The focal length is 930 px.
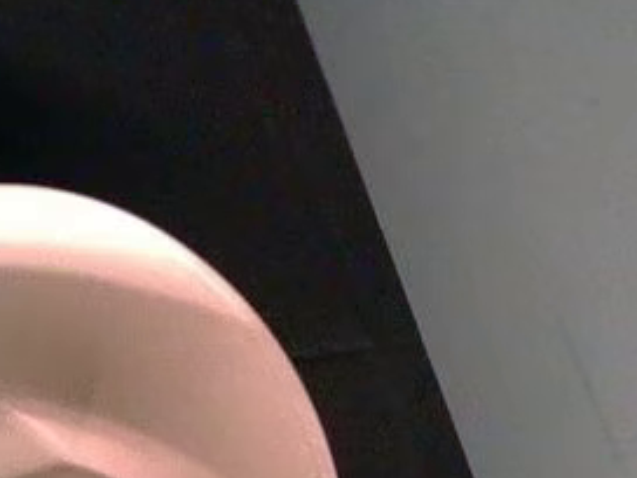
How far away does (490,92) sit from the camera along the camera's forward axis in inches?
29.65

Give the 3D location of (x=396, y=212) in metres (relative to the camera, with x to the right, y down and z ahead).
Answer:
(0.069, -0.023, 0.806)

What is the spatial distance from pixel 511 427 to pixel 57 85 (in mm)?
503

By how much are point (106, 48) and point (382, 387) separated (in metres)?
0.18

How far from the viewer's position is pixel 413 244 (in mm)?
795

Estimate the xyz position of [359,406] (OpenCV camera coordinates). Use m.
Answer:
(0.017, 0.071, 0.386)

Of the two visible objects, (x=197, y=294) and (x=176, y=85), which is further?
(x=176, y=85)

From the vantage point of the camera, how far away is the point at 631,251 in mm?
676

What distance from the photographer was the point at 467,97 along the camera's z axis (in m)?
0.77

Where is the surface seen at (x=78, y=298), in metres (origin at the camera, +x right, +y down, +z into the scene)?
(-0.057, 0.015, 0.233)

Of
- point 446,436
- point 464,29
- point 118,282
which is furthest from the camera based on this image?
point 464,29

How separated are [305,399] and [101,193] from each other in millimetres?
133

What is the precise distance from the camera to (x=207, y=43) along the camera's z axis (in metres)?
0.42

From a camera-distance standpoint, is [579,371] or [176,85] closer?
[176,85]

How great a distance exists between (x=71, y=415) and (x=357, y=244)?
0.20 m

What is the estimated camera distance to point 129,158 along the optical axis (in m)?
0.36

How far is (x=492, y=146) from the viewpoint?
0.75 m

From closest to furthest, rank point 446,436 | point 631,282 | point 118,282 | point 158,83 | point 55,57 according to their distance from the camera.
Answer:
1. point 118,282
2. point 55,57
3. point 158,83
4. point 446,436
5. point 631,282

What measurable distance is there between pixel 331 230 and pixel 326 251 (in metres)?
0.01

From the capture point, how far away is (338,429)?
0.37 metres

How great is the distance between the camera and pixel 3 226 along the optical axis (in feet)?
0.67

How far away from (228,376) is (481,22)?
0.58 metres

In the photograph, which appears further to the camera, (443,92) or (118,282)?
(443,92)
